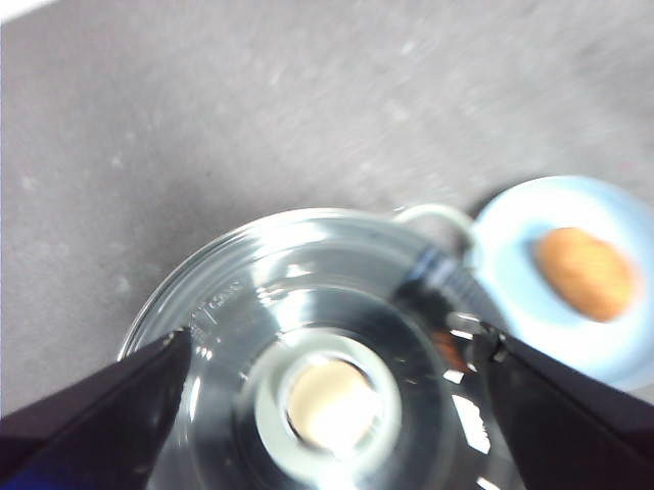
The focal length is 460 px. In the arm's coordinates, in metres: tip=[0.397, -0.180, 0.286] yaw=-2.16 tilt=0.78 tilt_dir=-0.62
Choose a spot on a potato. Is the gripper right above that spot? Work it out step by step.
Potato: at (585, 270)
Spot straight below the gripper: (331, 385)
Gap right in the image ~ 0.215 m
Gap up in the image ~ 0.110 m
Image right, in the arm's axes = (cos(yaw), sin(yaw)) = (cos(-2.16), sin(-2.16)) = (-0.556, -0.831)
Image up, in the arm's axes = (-sin(yaw), cos(yaw)) = (0.831, -0.556)
Move = gap right * image right + gap up * image up = 0.215 * (-0.556, -0.831) + 0.110 * (0.831, -0.556) = (-0.028, -0.240) m
Target = tip + move = (0.397, -0.180) + (-0.028, -0.240) = (0.369, -0.420) m
Distance to move = sqrt((-0.028)**2 + (-0.240)**2) = 0.242 m
Lined up (within 0.02 m)? 0.242 >= 0.02, so no
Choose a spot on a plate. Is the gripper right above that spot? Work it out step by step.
Plate: at (611, 351)
Spot straight below the gripper: (331, 385)
Gap right in the image ~ 0.254 m
Gap up in the image ~ 0.053 m
Image right, in the arm's axes = (cos(yaw), sin(yaw)) = (cos(-2.16), sin(-2.16)) = (-0.556, -0.831)
Image up, in the arm's axes = (-sin(yaw), cos(yaw)) = (0.831, -0.556)
Move = gap right * image right + gap up * image up = 0.254 * (-0.556, -0.831) + 0.053 * (0.831, -0.556) = (-0.097, -0.241) m
Target = tip + move = (0.397, -0.180) + (-0.097, -0.241) = (0.300, -0.421) m
Distance to move = sqrt((-0.097)**2 + (-0.241)**2) = 0.260 m
Lined up (within 0.02 m)? 0.260 >= 0.02, so no
